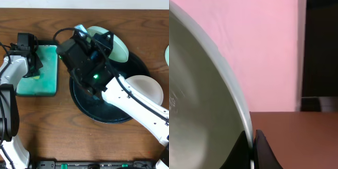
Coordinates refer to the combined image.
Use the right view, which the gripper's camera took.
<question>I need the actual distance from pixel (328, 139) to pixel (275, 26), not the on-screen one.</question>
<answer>52.6 centimeters</answer>
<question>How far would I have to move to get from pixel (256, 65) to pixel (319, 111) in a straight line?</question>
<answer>43.7 centimeters</answer>
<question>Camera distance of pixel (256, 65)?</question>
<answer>60.2 centimeters</answer>
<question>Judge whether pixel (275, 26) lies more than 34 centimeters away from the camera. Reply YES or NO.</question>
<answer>YES</answer>
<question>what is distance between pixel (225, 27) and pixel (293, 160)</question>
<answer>55.8 centimeters</answer>
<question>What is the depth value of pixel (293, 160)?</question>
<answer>66.6 centimeters</answer>
